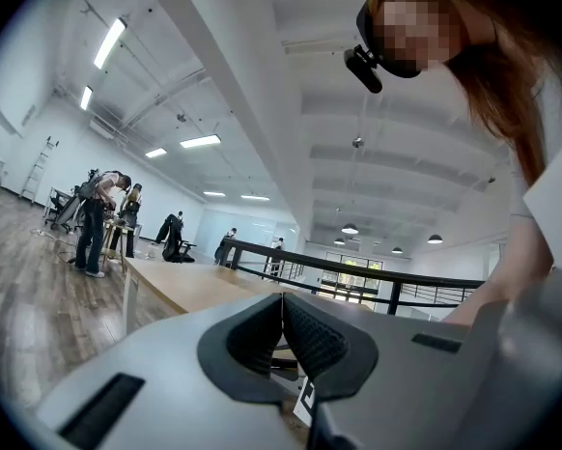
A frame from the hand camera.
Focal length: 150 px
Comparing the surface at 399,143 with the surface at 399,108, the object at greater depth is the surface at 399,143.
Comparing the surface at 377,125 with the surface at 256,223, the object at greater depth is the surface at 256,223.
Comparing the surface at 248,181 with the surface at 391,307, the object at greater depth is the surface at 248,181.
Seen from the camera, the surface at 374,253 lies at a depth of 6.29 m.
